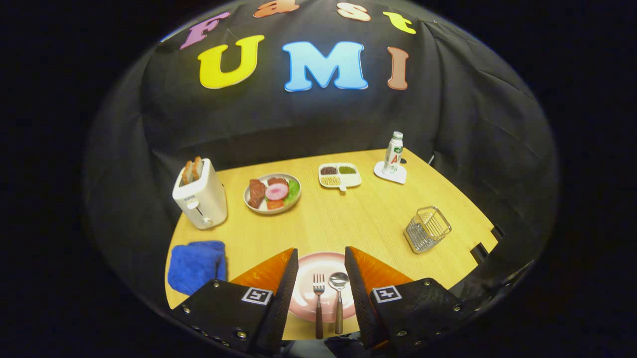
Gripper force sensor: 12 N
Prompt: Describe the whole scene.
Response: A light wooden table is set with a white toaster, a plate of food, a divided dish, a bottle, a wire basket, a blue cloth, and a pink plate with a fork and spoon. Two gripper fingers with orange parts reach in from the bottom. Dark fabric surrounds the table, with colorful letters reading "Fast UMI" on it.

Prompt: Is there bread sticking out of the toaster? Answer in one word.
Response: Yes

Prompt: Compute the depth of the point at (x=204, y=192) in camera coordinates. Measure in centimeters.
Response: 32

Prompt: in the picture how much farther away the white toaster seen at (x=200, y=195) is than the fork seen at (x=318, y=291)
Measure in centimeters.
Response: 5

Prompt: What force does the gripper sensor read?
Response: 12 N

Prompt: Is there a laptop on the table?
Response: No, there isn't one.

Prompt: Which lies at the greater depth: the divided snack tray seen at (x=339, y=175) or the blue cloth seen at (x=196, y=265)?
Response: divided snack tray

